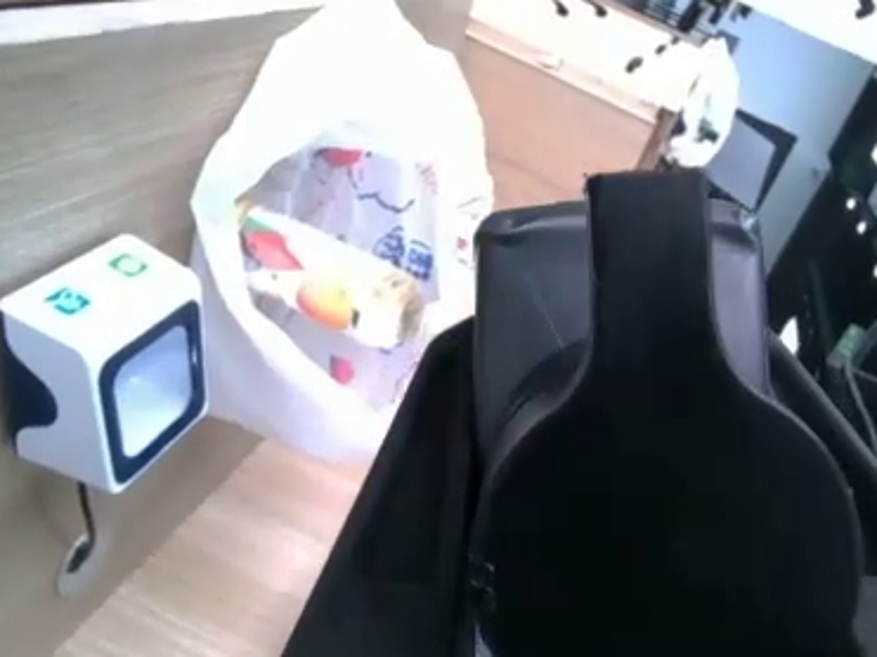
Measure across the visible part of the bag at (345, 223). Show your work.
Real size ≈ 31.3 cm
Edges: (228, 419), (448, 52)
Size in pixels = √((448 − 228)² + (419 − 52)²) = 428 px
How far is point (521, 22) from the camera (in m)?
1.026
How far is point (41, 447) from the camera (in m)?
0.419
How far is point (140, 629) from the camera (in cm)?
63.7
